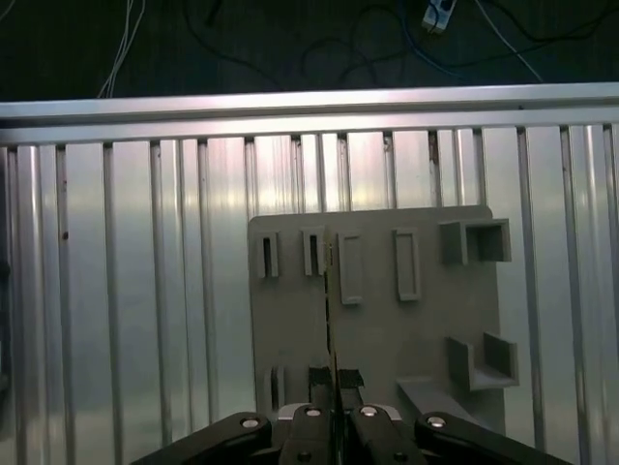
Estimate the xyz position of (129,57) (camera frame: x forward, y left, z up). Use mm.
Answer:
(1163, 548, 553)

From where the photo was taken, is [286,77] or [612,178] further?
[286,77]

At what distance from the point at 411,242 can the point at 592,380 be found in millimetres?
204

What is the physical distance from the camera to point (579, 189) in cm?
33.5

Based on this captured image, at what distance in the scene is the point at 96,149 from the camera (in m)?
0.323

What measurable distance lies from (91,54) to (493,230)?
131.3 centimetres

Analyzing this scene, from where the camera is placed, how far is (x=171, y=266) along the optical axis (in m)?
0.323

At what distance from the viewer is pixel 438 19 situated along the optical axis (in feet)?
3.830

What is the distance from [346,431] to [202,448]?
45mm

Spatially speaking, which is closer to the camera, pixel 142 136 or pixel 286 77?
pixel 142 136

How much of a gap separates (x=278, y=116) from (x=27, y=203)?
0.224 m

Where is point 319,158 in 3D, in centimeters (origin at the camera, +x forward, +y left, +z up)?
(33.1, -1.0, 6.9)

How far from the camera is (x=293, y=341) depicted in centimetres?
31.6

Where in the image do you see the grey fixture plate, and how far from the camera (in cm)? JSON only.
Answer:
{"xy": [426, 328], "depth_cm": 31.9}

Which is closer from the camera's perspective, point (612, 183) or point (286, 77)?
point (612, 183)

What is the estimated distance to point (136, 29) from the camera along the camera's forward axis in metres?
1.166

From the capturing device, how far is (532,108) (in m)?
0.340

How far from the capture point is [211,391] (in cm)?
32.0
